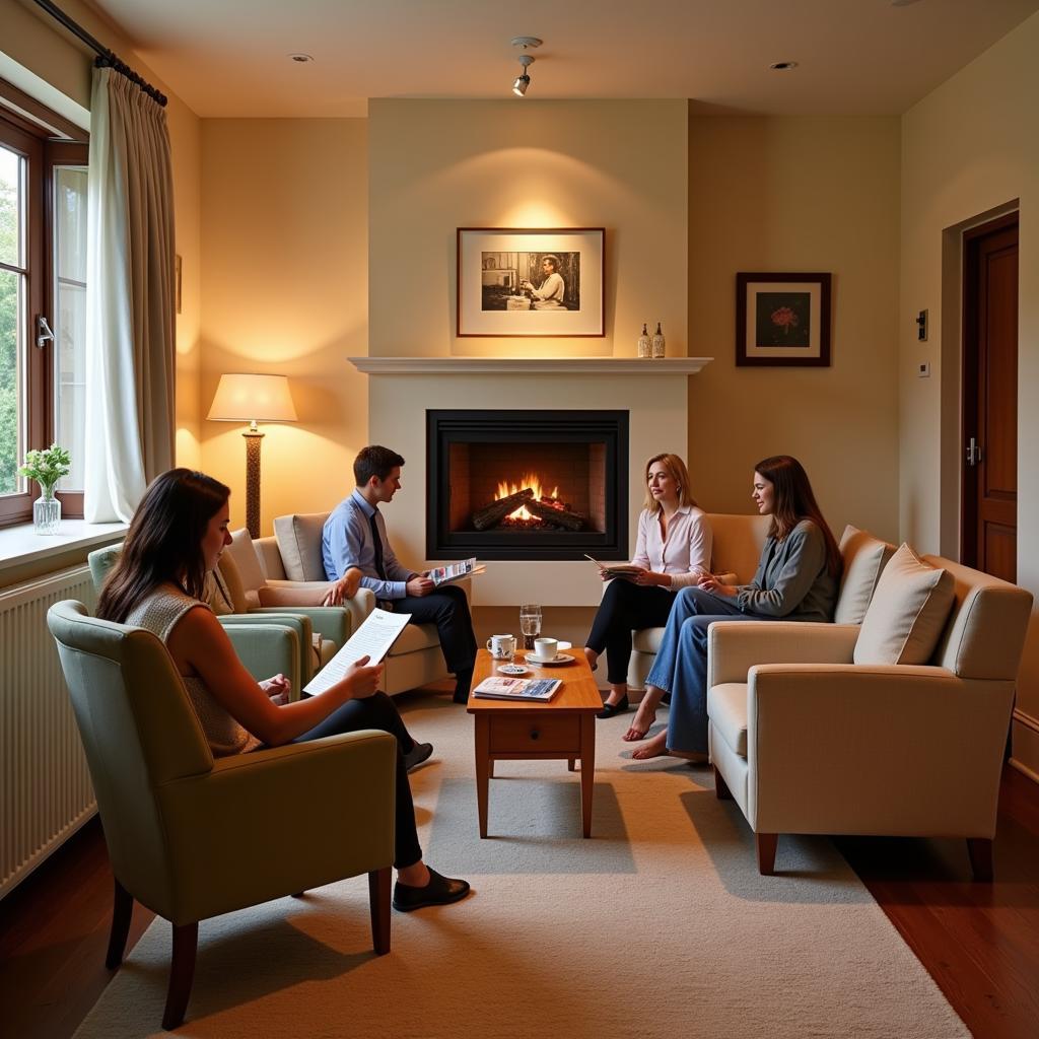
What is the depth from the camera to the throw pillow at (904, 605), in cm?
312.7
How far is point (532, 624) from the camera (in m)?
3.814
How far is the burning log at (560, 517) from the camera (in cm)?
560.2
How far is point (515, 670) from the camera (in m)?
3.693
